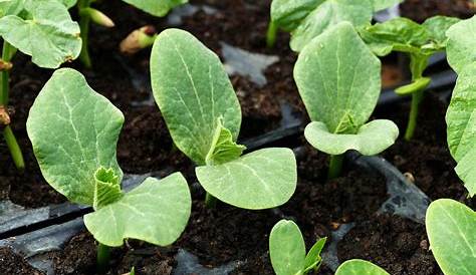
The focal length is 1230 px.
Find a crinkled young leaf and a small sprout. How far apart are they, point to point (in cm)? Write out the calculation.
Crinkled young leaf: pixel (73, 134), depth ≈ 42.7 cm
Small sprout: pixel (215, 125), depth ≈ 45.4 cm
Offset in the image plane ≈ 4.9 cm
Depth offset = 45.4 − 42.7 = 2.7 cm
Total distance = √(offset in the image plane² + depth offset²) = √(4.9² + 2.7²) = 5.6 cm
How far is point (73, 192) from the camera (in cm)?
42.6
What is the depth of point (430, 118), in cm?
53.6
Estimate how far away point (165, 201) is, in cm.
40.6
